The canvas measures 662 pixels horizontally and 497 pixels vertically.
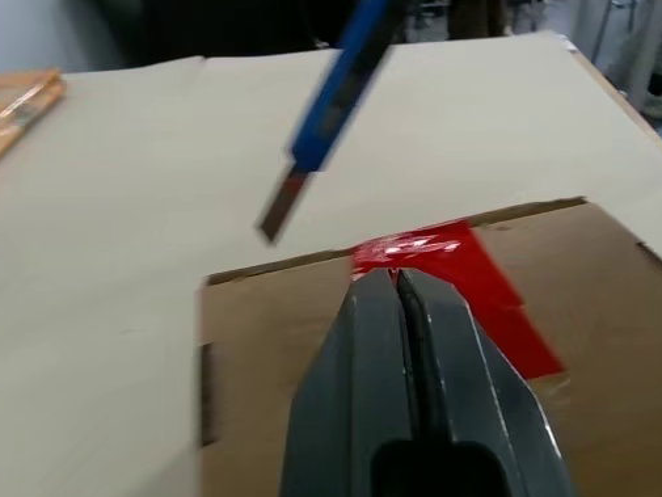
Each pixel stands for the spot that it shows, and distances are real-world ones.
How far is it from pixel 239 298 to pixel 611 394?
11.9cm

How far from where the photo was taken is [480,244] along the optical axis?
184 millimetres

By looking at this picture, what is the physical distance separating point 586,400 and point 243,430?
3.52 inches

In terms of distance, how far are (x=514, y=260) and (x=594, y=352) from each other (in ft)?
0.150

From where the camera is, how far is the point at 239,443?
0.134 meters

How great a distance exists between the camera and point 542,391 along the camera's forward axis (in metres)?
0.132

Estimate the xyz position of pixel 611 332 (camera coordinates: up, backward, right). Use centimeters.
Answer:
(-2.4, -14.3, 8.1)

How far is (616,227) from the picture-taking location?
18.0cm

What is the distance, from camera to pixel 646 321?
0.472 feet

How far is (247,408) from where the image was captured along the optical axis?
0.466 ft

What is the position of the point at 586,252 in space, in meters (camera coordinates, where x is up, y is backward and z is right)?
(-0.001, -0.172, 0.088)

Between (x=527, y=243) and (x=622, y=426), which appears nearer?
(x=622, y=426)

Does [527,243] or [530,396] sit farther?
[527,243]

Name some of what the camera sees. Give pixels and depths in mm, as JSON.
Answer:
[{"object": "tape", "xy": [466, 266], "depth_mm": 175}]

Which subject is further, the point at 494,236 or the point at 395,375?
the point at 494,236

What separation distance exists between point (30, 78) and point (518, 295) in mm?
626

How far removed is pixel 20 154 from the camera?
50.0 centimetres

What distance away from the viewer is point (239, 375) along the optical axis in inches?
6.01
